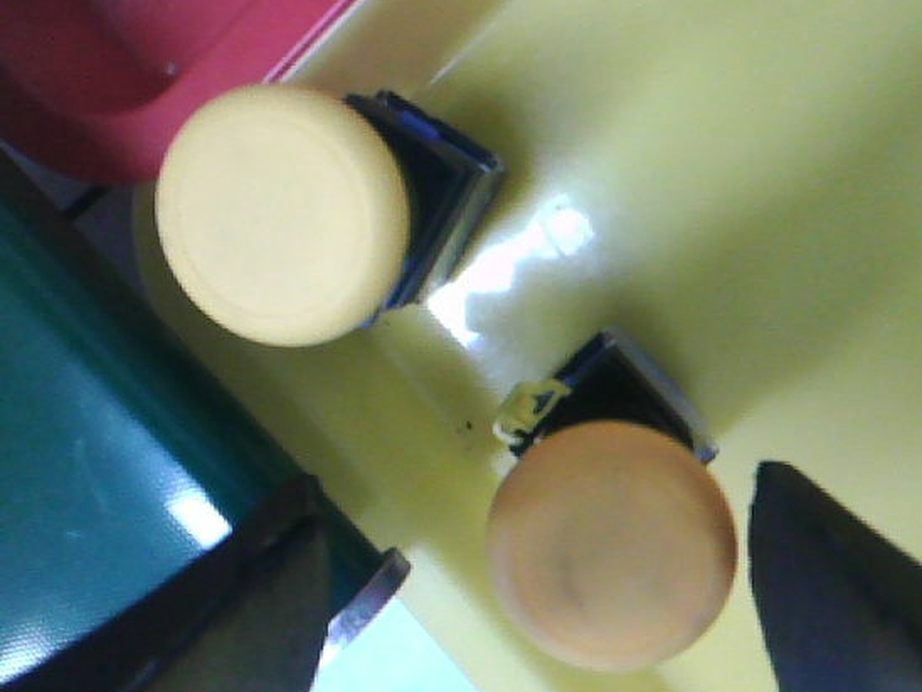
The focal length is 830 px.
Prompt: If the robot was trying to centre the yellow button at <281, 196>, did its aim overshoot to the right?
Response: yes

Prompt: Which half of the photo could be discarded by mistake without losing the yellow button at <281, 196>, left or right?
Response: right

